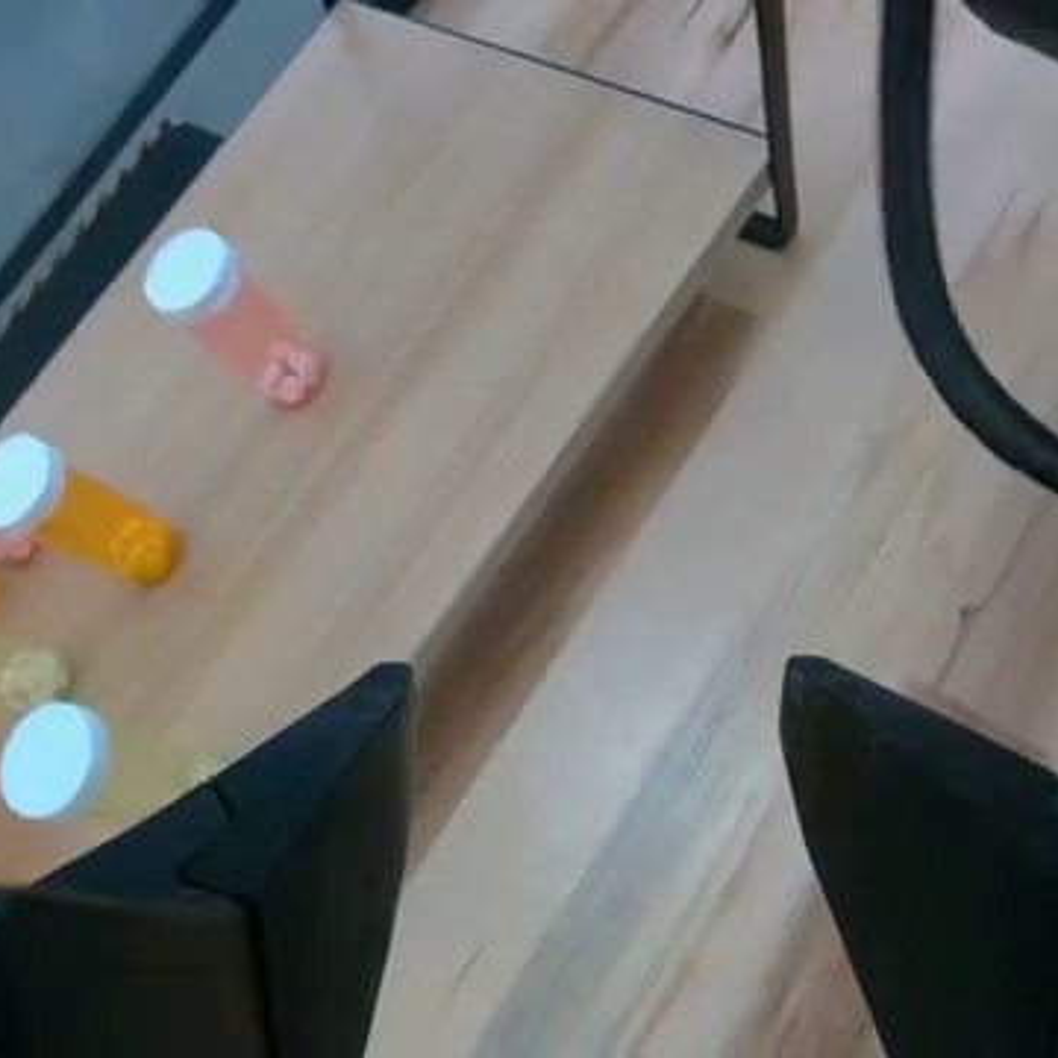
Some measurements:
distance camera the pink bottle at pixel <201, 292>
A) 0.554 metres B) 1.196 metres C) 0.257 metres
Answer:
C
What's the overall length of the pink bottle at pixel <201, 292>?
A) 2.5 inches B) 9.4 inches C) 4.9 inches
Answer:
A
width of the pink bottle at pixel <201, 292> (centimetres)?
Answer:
2.4 centimetres
